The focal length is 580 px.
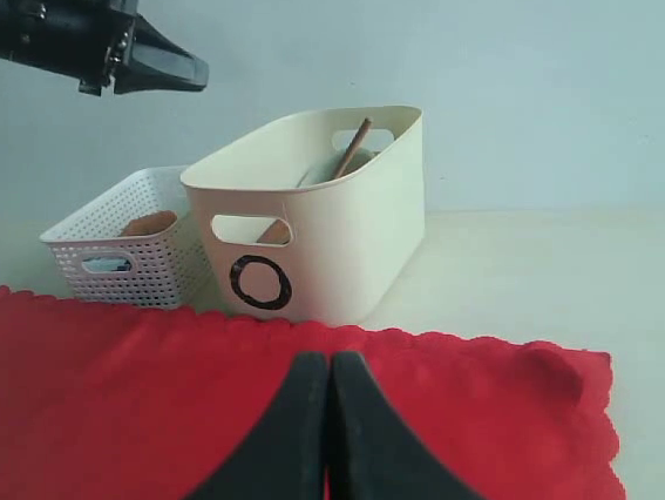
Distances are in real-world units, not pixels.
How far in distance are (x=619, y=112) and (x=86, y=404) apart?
57.7cm

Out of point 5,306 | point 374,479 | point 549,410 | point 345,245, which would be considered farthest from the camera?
point 5,306

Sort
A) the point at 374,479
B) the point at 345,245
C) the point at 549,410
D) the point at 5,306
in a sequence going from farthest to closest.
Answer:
the point at 5,306, the point at 345,245, the point at 549,410, the point at 374,479

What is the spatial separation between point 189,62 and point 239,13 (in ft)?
0.718

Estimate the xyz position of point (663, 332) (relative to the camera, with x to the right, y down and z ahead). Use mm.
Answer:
(253, 63, 451)

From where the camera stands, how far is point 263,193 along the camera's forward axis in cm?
45.3

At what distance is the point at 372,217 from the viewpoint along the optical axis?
0.504 m

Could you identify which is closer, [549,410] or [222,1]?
[549,410]

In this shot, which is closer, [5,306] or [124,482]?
[124,482]

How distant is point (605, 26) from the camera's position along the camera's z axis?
22.42 inches

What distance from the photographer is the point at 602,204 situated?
2.170ft

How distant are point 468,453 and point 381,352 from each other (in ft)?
0.341

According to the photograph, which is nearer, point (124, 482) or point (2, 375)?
point (124, 482)

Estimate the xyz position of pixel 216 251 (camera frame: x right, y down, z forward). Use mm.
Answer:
(-102, 2, 506)

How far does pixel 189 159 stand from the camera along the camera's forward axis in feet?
2.558

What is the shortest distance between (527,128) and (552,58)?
78 mm

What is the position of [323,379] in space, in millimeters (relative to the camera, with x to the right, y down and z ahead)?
(-2, 23, 102)

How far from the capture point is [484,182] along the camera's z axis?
26.98 inches

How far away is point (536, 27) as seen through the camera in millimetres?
586

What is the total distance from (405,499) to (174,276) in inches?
20.40

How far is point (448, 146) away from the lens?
675 mm

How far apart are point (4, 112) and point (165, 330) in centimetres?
50.4

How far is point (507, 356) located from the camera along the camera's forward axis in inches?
16.27
